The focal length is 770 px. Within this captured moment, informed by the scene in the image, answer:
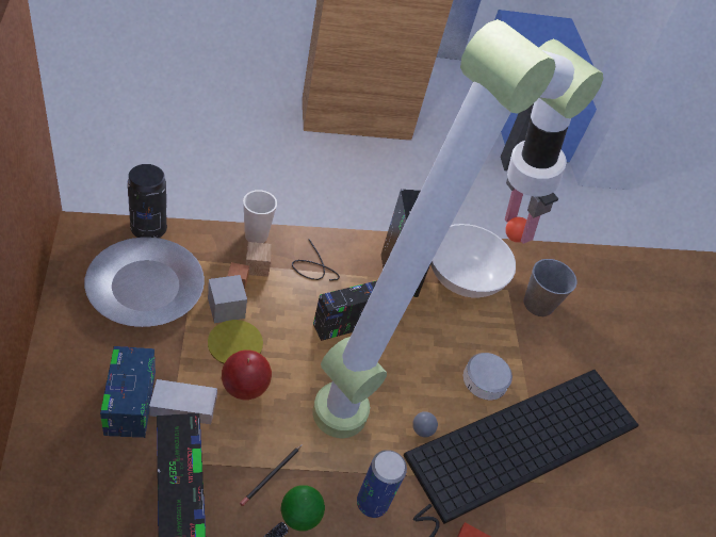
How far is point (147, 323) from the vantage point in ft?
4.407

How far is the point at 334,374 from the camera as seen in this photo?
1188 mm

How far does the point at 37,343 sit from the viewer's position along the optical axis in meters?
1.301

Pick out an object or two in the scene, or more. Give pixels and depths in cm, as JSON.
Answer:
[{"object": "bowl", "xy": [473, 261], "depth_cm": 159.4}, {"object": "coaster", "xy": [233, 339], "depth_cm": 136.9}, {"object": "box", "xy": [128, 392], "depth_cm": 119.0}, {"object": "jar", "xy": [147, 201], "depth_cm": 140.1}]

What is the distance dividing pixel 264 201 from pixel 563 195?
159.2 centimetres

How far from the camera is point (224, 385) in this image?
1268 mm

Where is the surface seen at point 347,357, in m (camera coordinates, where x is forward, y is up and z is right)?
(1.166, -0.136, -0.015)

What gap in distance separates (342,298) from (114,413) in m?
0.428

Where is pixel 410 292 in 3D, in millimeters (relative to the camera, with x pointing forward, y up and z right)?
(1063, -33, 73)

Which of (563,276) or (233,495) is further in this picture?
(563,276)

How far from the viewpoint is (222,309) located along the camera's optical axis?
4.476 ft

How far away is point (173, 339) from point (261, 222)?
282mm

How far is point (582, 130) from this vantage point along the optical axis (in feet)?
9.177

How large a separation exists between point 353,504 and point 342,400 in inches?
6.49

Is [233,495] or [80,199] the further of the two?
[80,199]

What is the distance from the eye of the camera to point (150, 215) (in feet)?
4.693

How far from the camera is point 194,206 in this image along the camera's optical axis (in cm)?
243.4

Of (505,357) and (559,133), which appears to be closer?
(559,133)
